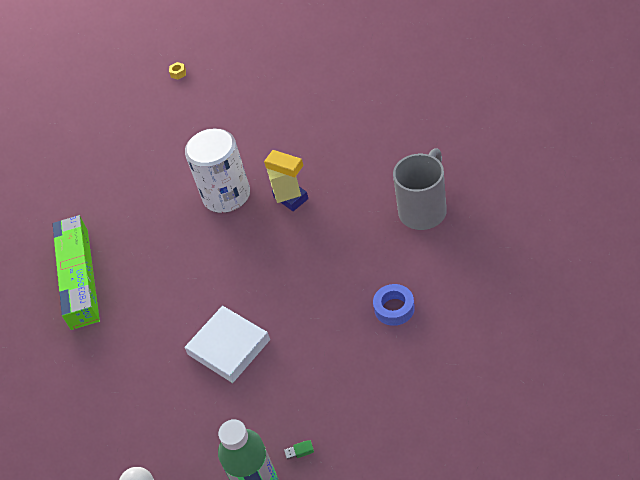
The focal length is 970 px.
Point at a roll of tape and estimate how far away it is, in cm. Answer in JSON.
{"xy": [393, 294], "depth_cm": 129.0}
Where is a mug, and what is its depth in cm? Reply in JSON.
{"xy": [421, 202], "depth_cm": 131.7}
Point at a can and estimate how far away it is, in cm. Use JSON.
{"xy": [217, 170], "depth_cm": 136.3}
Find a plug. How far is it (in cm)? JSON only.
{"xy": [299, 450], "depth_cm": 117.0}
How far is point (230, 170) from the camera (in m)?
1.377
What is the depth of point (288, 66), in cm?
162.1
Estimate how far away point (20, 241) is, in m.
1.465
